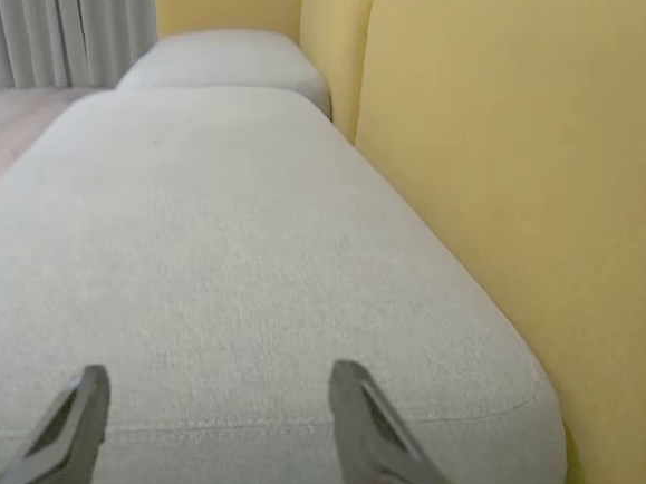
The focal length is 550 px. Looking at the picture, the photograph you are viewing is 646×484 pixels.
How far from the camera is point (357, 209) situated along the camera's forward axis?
0.636 metres

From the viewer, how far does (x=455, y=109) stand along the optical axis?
747mm

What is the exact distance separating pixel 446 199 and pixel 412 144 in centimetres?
19.1

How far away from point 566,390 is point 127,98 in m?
0.966

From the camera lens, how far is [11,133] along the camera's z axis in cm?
221.3

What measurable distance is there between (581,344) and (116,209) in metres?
0.439

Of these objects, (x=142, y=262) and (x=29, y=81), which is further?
(x=29, y=81)

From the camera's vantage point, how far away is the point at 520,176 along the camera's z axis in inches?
22.43

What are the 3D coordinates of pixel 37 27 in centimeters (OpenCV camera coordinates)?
(-155.0, -118.5, 297.4)

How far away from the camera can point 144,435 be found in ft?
1.088

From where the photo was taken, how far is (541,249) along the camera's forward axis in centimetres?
51.9

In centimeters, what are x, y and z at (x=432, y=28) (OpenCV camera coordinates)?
(14.5, -29.2, 86.9)

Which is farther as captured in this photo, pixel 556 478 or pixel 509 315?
pixel 509 315

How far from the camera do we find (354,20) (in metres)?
1.349

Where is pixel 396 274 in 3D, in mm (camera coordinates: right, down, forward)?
(63, 30, 507)

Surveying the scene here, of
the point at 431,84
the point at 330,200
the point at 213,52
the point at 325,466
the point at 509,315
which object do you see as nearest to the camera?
the point at 325,466

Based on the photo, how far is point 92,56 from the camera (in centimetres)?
308.3

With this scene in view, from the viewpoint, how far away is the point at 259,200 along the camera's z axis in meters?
0.617

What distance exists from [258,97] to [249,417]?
2.931 ft

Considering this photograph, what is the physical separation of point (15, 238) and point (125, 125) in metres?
0.427

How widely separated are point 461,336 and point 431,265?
10.8cm

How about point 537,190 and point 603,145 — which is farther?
point 537,190

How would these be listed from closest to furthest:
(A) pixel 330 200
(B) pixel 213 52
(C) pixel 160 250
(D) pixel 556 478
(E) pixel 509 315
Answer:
(D) pixel 556 478 → (C) pixel 160 250 → (E) pixel 509 315 → (A) pixel 330 200 → (B) pixel 213 52
